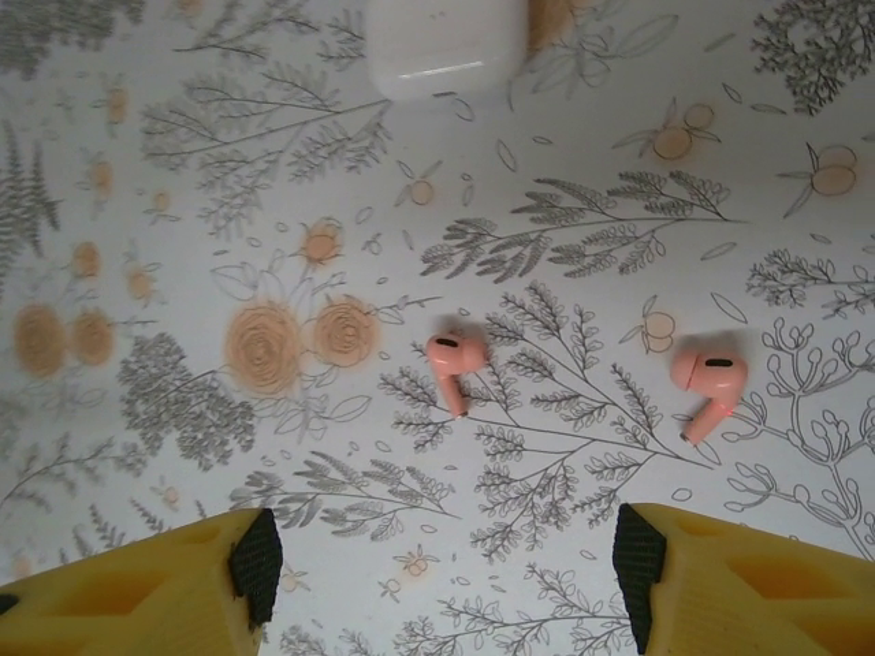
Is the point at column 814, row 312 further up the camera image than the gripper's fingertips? yes
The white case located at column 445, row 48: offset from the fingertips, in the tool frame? right 1 mm, up 81 mm, forward 132 mm
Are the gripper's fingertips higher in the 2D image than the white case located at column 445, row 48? no
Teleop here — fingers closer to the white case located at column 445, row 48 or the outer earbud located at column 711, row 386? outer earbud
